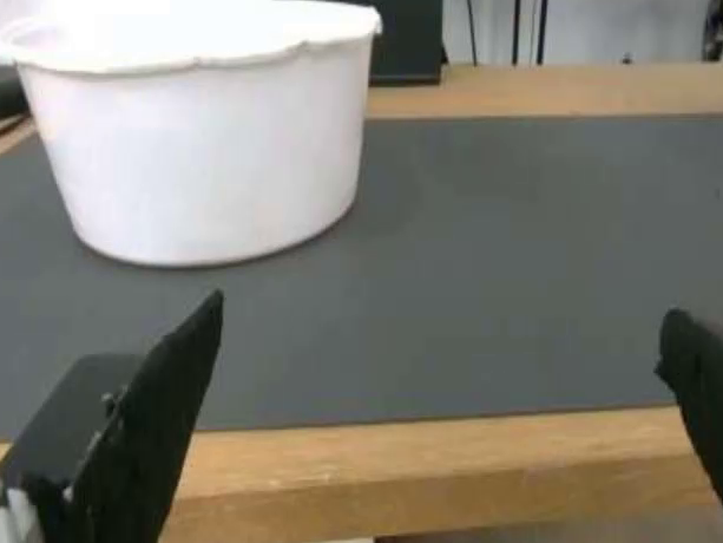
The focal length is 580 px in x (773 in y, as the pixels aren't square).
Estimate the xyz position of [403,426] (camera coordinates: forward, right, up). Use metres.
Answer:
(0.230, 0.017, -0.047)

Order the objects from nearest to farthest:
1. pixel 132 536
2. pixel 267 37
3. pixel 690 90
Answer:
pixel 132 536, pixel 267 37, pixel 690 90

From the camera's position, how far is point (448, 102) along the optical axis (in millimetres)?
643

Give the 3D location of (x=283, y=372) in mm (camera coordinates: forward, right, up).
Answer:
(259, -35, -34)

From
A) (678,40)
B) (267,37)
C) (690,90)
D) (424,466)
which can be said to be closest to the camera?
(424,466)

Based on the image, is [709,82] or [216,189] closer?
[216,189]

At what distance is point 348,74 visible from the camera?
33.8 cm

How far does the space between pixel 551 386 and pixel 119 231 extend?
243 mm

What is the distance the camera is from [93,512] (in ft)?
0.274

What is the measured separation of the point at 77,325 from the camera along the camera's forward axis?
292 mm

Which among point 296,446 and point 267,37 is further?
point 267,37

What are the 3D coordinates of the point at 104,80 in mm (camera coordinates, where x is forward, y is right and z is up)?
(292, -124, 69)

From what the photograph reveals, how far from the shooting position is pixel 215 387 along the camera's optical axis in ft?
0.827

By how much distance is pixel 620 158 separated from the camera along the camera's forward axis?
47.3 cm

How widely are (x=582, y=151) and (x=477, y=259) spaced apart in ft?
0.687

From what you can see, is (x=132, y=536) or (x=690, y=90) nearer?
(x=132, y=536)

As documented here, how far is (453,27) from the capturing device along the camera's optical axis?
9.657 feet

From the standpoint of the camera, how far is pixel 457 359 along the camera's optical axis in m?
0.261

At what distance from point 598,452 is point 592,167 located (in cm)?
28.4

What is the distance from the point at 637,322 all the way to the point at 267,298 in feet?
0.626

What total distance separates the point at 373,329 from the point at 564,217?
0.169 meters

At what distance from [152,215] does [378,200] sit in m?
0.156

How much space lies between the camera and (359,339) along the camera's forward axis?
0.909ft
